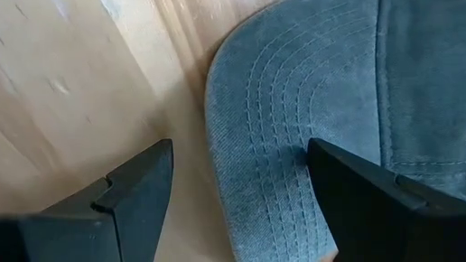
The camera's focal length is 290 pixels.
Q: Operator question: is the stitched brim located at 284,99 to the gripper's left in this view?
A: No
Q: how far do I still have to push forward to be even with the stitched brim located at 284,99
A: Approx. 1.5 cm
